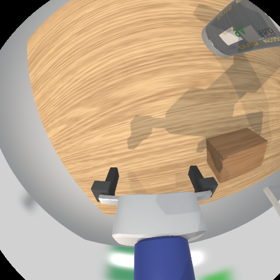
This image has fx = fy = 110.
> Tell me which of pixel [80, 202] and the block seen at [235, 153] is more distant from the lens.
Pixel [80, 202] is further.
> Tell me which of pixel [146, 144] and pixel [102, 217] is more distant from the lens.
Pixel [102, 217] is further.
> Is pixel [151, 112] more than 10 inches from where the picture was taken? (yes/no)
no
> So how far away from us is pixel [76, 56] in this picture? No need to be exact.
Estimated at 5 inches.
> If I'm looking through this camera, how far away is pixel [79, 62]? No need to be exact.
I'd estimate 5 inches.
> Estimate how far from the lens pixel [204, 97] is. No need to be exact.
Approximately 5 inches.
